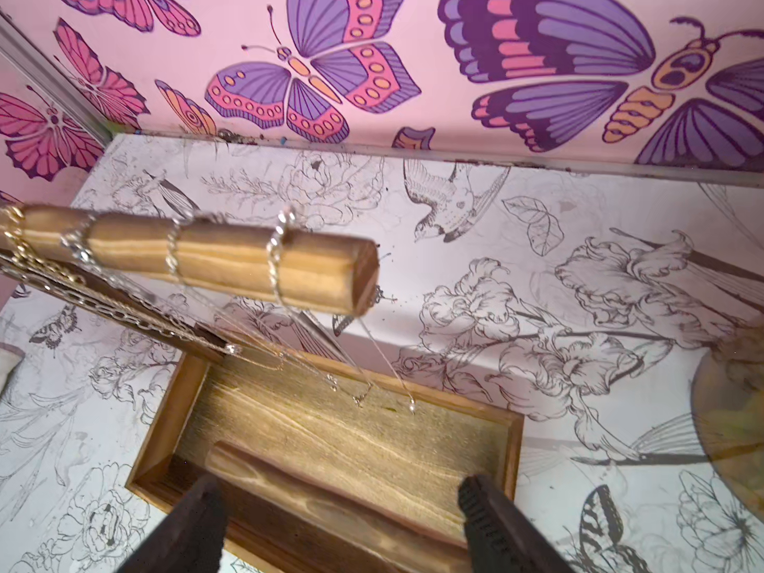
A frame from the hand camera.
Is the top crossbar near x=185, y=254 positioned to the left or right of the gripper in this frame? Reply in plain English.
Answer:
Relative to my fingers, the top crossbar near x=185, y=254 is on my left.
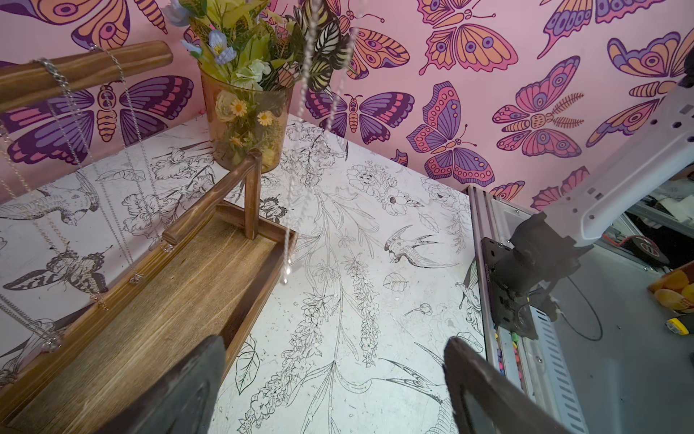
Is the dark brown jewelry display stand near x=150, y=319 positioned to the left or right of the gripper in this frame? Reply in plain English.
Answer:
Relative to my fingers, the dark brown jewelry display stand near x=150, y=319 is on my left.
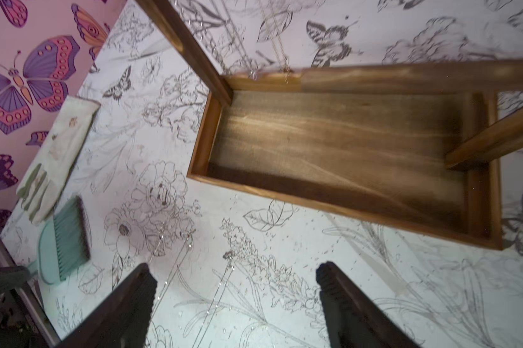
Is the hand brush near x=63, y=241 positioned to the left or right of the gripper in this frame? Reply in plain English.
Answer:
Relative to my fingers, the hand brush near x=63, y=241 is on my left.
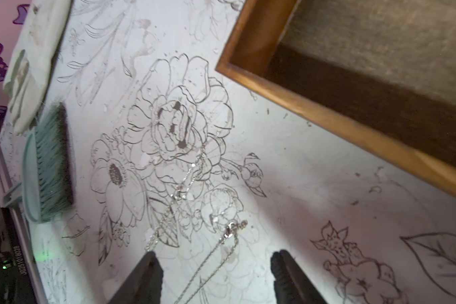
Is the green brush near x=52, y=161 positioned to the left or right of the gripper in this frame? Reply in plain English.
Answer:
Relative to my fingers, the green brush near x=52, y=161 is on my left.
